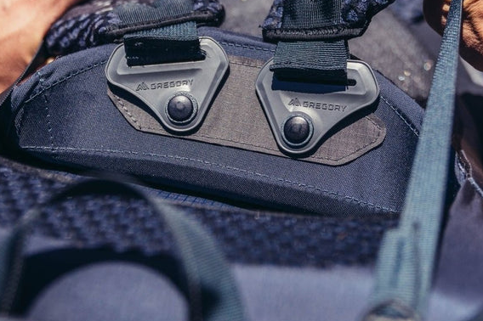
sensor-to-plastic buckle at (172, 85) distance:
50.3 centimeters
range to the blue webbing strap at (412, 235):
38.6 centimeters
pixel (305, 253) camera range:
41.1 centimeters
